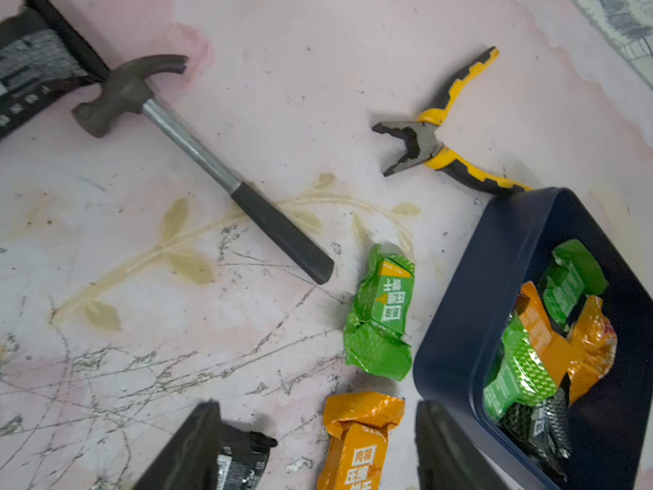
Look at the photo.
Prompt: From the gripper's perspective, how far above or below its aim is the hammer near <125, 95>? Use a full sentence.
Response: The tool-frame vertical offset from the gripper line to the hammer near <125, 95> comes out to 0.053m up.

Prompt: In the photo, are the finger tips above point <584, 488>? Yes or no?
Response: Yes.

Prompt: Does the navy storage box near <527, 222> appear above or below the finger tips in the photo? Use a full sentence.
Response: The navy storage box near <527, 222> appears above the finger tips in the photo.

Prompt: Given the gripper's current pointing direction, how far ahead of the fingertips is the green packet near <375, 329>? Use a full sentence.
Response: The axial distance from the jaws to the green packet near <375, 329> is 0.123m.

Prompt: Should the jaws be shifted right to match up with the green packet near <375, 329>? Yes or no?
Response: Yes.

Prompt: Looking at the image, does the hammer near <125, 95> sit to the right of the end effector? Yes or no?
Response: No.

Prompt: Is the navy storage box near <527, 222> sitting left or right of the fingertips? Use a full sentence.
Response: Relative to my fingers, the navy storage box near <527, 222> is on my right.

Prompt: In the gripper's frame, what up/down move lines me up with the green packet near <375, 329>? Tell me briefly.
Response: You'd move 0.085m down.

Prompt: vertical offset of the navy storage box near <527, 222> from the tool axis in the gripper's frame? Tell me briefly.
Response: Move the gripper 0.042m down.

